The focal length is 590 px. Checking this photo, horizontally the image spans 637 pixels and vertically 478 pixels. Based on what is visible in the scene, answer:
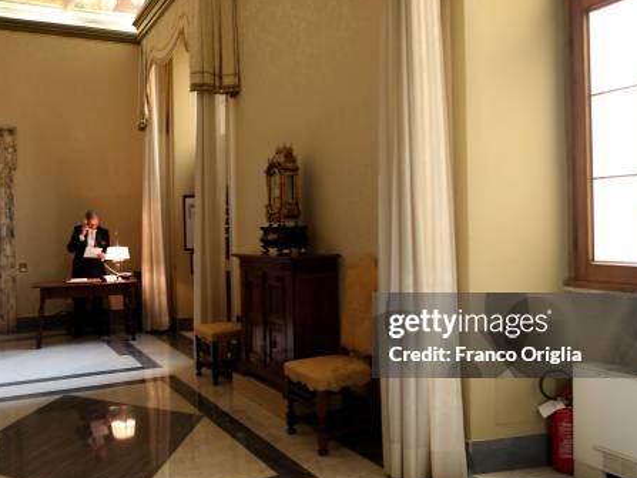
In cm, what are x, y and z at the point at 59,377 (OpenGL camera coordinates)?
(-275, -146, -619)

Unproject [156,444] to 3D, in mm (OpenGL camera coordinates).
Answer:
(-1155, -1457, -4179)

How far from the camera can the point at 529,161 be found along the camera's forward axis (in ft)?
12.4

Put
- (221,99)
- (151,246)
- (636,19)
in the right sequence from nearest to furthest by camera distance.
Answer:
(636,19) < (221,99) < (151,246)

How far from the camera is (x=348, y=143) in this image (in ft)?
15.5

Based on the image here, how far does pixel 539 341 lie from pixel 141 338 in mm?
6112

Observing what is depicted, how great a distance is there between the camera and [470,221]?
3632 mm

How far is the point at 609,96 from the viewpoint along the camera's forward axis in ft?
12.0

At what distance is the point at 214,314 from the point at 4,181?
4.67 metres

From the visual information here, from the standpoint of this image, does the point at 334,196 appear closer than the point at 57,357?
Yes

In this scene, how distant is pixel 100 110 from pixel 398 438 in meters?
8.02

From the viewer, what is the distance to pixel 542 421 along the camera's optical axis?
3.83 metres

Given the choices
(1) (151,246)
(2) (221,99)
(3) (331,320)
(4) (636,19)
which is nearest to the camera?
(4) (636,19)

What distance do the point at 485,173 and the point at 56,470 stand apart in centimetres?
327

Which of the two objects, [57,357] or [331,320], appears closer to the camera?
[331,320]

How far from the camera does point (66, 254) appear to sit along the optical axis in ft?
31.0

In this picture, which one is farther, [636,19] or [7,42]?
[7,42]

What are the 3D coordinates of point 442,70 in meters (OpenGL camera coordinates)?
(0.72, 0.98, -3.50)

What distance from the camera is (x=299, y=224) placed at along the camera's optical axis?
5.42 meters

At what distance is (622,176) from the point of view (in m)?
3.59

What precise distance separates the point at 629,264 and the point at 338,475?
6.93 ft

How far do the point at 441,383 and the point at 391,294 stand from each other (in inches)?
22.7

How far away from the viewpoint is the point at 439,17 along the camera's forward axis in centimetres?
353
